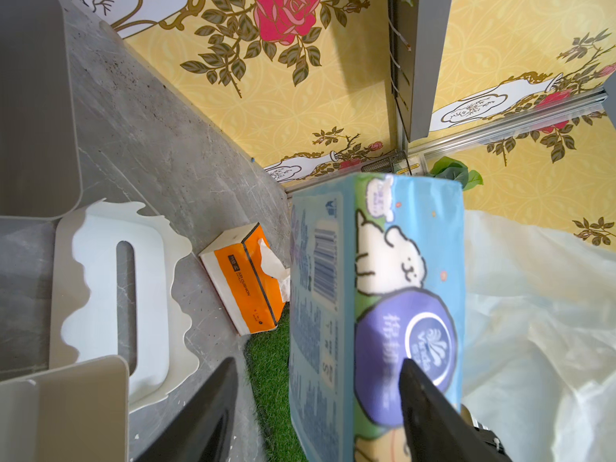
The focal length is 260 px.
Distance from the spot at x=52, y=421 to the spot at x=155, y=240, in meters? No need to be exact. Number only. 0.19
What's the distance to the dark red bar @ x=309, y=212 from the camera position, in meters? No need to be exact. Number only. not visible
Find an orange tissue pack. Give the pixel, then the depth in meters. x=246, y=280, 0.42m
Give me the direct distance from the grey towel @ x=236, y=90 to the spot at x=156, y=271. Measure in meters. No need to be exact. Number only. can't see any grey towel
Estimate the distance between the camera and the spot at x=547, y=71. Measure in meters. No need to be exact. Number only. 0.61
